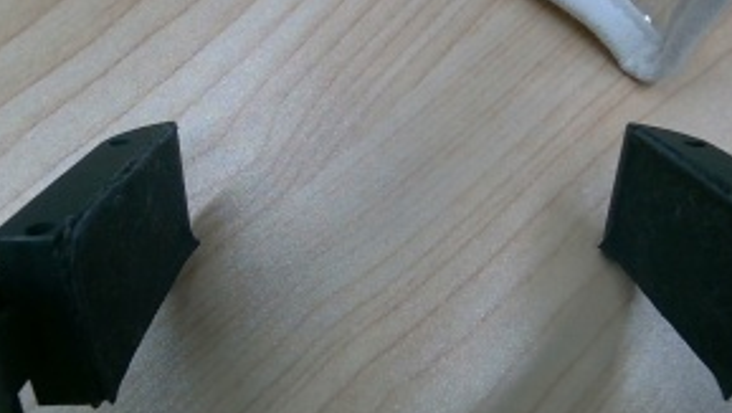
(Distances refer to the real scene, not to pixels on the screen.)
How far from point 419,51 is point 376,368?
70 mm

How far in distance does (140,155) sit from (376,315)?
51 mm

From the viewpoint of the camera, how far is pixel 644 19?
12.0cm

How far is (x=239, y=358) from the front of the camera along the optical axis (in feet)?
0.335

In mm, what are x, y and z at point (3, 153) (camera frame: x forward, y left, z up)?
(114, 76, 11)

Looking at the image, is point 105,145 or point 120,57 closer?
point 105,145

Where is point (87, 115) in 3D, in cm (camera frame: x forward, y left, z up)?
(11.7, 6.0, 2.0)

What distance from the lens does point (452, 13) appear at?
0.420 ft

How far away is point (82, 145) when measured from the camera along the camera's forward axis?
0.115 metres

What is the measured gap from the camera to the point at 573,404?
100mm

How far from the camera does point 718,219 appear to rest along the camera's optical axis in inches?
2.88

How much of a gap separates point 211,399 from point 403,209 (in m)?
0.050

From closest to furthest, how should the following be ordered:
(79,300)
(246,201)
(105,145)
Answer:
(79,300) → (105,145) → (246,201)

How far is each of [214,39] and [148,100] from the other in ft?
0.067

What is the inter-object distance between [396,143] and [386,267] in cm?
2.7

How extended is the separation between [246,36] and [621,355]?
4.05 inches

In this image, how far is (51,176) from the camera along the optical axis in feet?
0.365

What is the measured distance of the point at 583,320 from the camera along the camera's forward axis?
0.346 feet

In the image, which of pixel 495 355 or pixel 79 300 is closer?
pixel 79 300

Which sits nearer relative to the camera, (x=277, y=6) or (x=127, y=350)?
(x=127, y=350)

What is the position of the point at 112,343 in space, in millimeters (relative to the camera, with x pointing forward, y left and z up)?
(74, 34, -18)

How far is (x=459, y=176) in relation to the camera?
0.115 m

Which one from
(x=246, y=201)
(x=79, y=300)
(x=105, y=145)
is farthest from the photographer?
(x=246, y=201)
